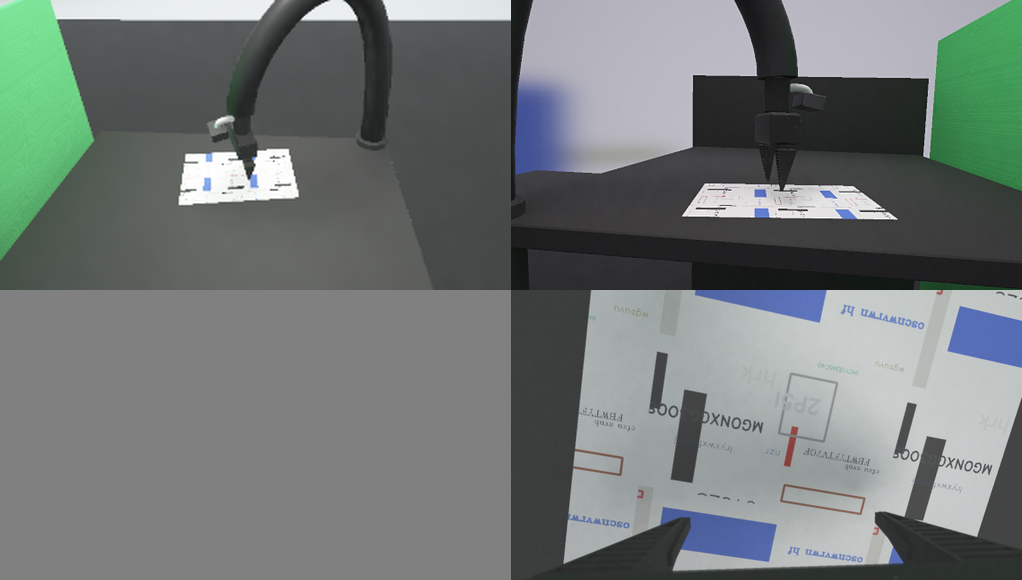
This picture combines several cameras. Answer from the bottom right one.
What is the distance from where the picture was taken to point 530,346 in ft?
0.451

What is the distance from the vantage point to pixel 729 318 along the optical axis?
141mm

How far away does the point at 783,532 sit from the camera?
0.525 feet

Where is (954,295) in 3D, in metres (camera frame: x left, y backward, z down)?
(-0.088, -0.146, -0.065)

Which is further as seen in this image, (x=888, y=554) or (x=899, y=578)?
(x=888, y=554)

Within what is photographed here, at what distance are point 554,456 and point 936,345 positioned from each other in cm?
18.9

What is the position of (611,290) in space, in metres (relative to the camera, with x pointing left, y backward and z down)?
(0.068, -0.136, -0.063)

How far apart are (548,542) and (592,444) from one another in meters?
0.055

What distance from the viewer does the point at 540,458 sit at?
5.74 inches

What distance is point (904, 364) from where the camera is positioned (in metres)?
0.150

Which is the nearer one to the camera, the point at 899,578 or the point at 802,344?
the point at 899,578

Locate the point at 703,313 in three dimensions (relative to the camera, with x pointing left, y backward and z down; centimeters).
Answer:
(2.8, -14.0, -5.4)

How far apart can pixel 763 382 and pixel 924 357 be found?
0.078m

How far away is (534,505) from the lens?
149 mm

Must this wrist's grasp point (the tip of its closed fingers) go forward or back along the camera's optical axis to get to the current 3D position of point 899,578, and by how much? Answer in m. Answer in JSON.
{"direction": "back", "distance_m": 0.083}

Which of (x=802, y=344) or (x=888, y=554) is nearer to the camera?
(x=802, y=344)

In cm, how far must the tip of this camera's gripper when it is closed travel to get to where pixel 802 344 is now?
8.0

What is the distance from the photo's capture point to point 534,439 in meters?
0.144

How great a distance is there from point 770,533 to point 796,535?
0.044 ft

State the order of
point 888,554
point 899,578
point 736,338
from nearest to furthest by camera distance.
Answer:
1. point 899,578
2. point 736,338
3. point 888,554

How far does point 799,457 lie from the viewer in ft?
0.505

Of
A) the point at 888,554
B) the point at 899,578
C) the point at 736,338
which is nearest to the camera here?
the point at 899,578

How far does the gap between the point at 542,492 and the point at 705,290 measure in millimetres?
122

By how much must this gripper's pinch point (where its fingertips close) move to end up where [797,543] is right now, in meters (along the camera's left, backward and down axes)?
(-0.009, -0.025, 0.019)

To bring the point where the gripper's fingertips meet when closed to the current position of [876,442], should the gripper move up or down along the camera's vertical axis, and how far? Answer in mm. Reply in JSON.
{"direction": "up", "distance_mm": 33}

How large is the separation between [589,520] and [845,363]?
0.476ft

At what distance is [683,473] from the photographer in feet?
0.497
